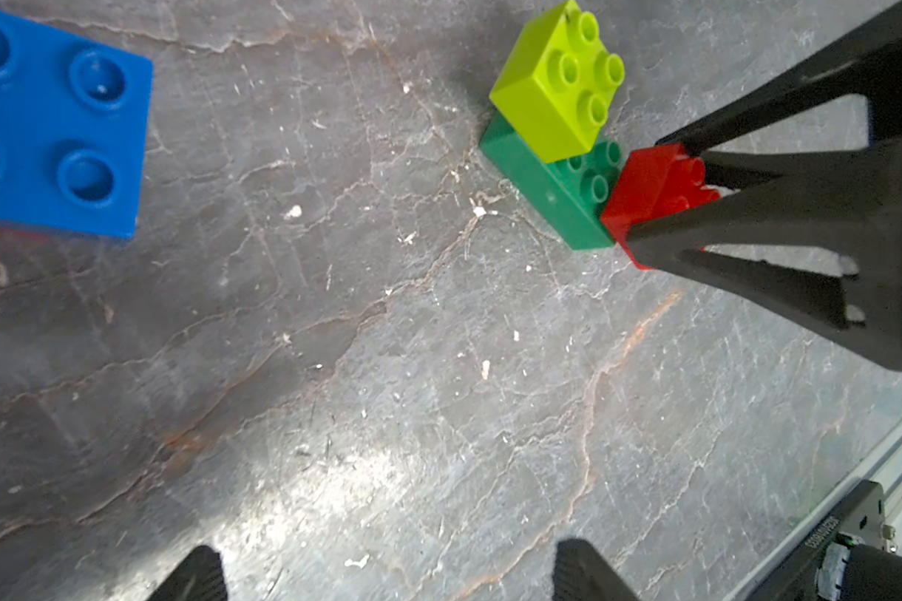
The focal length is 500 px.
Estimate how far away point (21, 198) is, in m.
0.081
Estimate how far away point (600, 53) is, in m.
0.161
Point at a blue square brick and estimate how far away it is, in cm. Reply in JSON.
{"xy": [32, 100], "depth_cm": 8.2}
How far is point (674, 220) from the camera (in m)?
0.159
